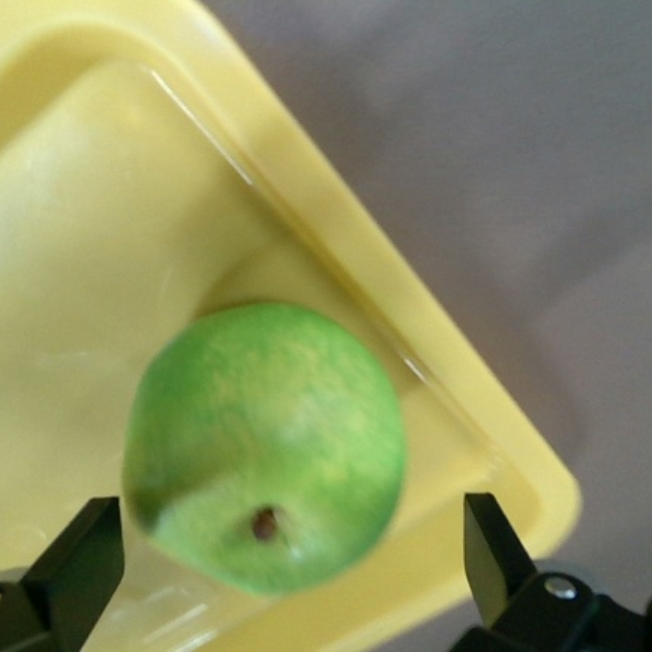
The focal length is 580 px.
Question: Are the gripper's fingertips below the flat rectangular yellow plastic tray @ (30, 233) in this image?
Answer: Yes.

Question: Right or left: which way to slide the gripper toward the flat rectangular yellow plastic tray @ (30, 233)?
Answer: The answer is left.

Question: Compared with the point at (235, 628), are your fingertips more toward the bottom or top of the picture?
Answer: The fingertips are nearer the top of the picture than the point at (235, 628).

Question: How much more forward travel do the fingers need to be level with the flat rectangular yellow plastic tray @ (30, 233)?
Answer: 1.7 cm forward.

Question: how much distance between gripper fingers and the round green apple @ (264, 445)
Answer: Around 3.3 cm to the round green apple @ (264, 445).

